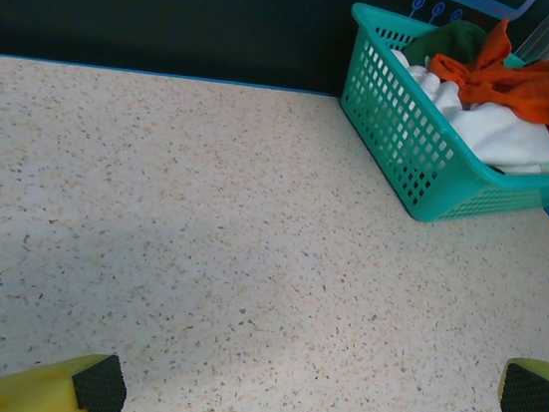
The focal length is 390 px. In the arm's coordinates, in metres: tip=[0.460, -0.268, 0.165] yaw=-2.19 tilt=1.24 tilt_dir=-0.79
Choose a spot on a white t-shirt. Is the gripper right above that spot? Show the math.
White t-shirt: at (502, 136)
Going straight down, the gripper lands: below the picture
Offset right in the picture ≈ 0.231 m
Offset up in the picture ≈ 0.293 m
Picture right, in the arm's axes = (cos(yaw), sin(yaw)) = (cos(-2.19), sin(-2.19)) = (-0.580, -0.814)
Picture up, in the arm's axes = (-sin(yaw), cos(yaw)) = (0.814, -0.580)
Move = offset right * picture right + offset up * picture up = 0.231 * (-0.580, -0.814) + 0.293 * (0.814, -0.580) = (0.105, -0.358) m
Goal = tip + move = (0.460, -0.268) + (0.105, -0.358) = (0.565, -0.626) m
Distance to move = sqrt(0.105^2 + (-0.358)^2) = 0.373 m
Lined up (within 0.02 m)? 0.373 >= 0.02, so no
